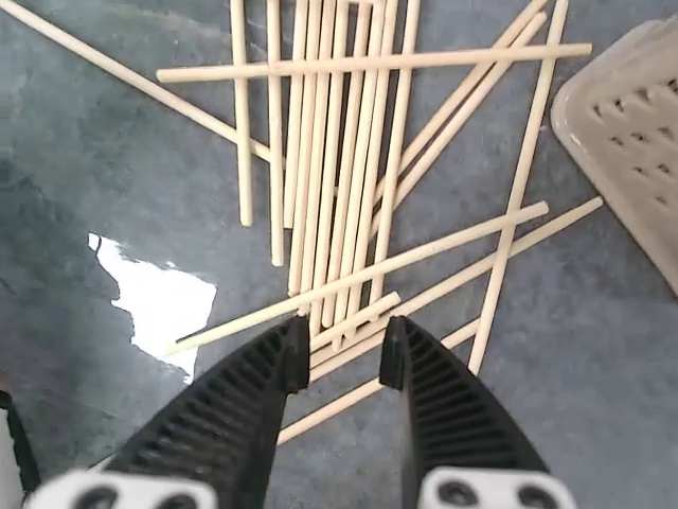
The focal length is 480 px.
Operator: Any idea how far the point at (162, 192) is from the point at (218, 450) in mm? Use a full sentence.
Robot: Between the point at (162, 192) and the point at (218, 450), the distance is 178 mm.
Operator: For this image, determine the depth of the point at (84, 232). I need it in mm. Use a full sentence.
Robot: The estimated depth of the point at (84, 232) from the camera is 238 mm.
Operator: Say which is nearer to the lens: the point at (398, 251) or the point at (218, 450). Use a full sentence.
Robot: In the comparison between the point at (398, 251) and the point at (218, 450), the closer to the camera is the point at (218, 450).
